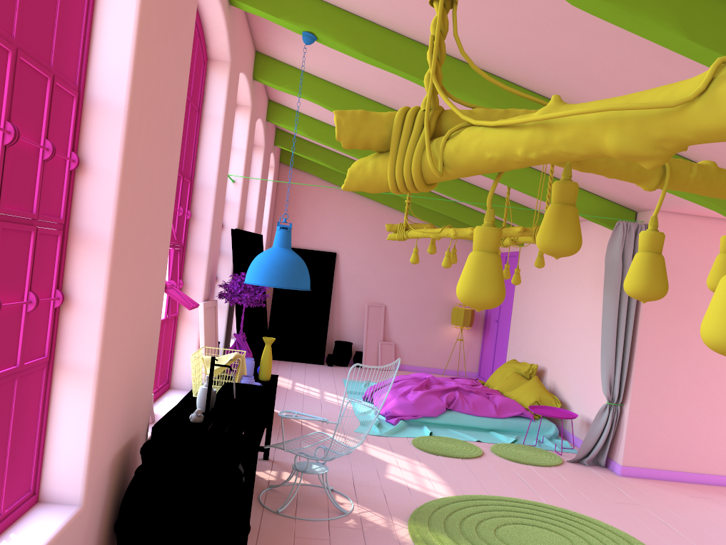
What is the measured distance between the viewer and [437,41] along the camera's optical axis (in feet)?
4.56

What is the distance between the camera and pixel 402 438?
743 centimetres

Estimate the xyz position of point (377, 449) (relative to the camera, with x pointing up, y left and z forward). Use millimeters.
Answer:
(-1913, -162, 6817)

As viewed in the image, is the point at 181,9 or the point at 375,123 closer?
the point at 375,123

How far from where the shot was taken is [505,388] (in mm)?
9154

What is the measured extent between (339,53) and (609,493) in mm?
5010

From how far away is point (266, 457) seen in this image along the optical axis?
6001 mm

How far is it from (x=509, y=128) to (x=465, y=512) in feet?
14.8

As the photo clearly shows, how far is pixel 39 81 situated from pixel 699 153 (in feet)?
15.3

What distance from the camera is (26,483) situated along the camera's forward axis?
269 cm

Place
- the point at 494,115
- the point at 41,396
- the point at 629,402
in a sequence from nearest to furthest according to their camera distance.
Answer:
1. the point at 494,115
2. the point at 41,396
3. the point at 629,402

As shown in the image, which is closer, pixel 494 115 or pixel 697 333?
pixel 494 115

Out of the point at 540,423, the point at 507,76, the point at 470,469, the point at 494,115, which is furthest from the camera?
the point at 540,423

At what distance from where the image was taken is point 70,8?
2.59 metres

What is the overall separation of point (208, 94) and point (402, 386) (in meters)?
5.14

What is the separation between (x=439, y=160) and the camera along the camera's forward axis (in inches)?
51.7

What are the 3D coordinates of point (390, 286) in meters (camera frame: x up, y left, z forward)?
(-0.27, -0.55, 12.76)

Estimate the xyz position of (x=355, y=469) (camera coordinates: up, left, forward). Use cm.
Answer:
(-189, 7, 604)

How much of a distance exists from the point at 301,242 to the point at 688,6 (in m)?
9.98

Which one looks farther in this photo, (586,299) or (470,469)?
(586,299)

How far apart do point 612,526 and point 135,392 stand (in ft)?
13.2

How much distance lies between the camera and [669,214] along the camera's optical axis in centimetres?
692

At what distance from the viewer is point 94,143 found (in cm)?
279
